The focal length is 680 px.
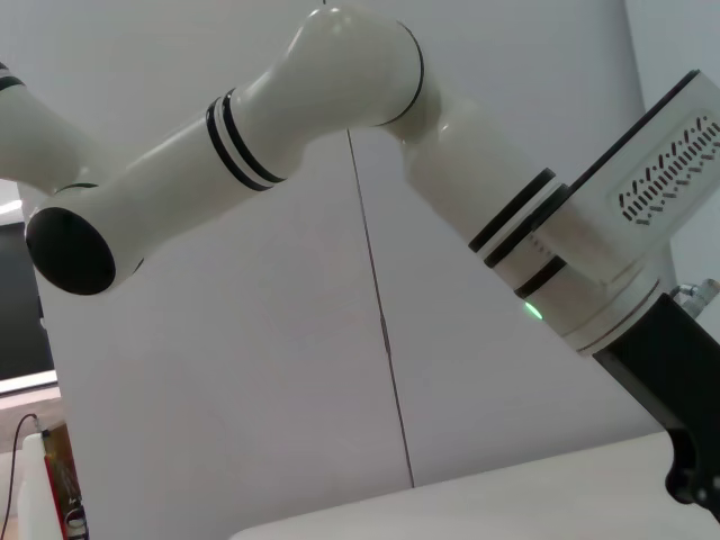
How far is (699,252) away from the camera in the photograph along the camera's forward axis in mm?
784

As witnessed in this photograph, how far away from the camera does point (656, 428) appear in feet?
2.807

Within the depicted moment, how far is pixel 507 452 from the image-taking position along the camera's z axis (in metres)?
0.845

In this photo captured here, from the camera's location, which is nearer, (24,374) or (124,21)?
(124,21)

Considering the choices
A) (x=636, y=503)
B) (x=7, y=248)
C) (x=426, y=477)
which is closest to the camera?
(x=636, y=503)

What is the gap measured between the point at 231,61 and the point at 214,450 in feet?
1.502

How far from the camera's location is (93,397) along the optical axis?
0.806 metres

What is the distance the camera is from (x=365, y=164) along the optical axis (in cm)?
81.6

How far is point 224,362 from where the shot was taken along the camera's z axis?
2.681 ft

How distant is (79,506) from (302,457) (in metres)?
1.388

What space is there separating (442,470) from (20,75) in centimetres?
67.2

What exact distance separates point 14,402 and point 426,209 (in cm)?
495.3

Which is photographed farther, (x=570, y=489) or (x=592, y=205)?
(x=570, y=489)

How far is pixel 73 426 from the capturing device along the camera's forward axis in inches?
31.70

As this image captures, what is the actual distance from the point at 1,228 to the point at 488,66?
4.561 m

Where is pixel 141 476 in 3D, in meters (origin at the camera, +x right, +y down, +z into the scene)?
(-0.267, 0.241, 0.811)

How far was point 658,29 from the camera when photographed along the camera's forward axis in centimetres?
77.0

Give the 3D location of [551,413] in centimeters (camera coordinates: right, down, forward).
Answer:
(22.8, 17.5, 84.8)

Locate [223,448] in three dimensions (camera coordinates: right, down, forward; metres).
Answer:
(-0.173, 0.211, 0.818)

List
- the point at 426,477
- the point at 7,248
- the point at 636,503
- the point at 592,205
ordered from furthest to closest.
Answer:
the point at 7,248 > the point at 426,477 > the point at 636,503 > the point at 592,205

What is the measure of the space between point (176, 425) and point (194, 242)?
0.719 ft

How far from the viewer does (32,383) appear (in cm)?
477.2
